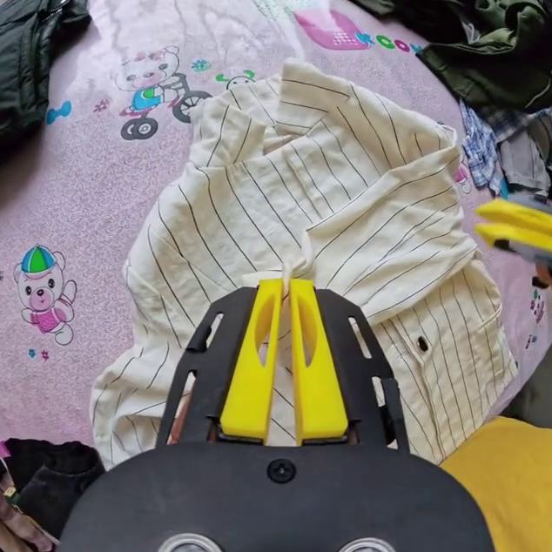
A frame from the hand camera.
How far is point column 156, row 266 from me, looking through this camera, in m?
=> Around 0.20m.
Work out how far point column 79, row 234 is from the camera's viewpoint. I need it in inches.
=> Around 9in.
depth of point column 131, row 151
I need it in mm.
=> Around 239mm.
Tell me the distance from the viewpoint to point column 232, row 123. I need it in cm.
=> Around 22cm.
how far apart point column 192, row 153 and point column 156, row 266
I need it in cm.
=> Around 12cm.
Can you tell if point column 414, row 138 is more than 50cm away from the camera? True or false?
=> False.
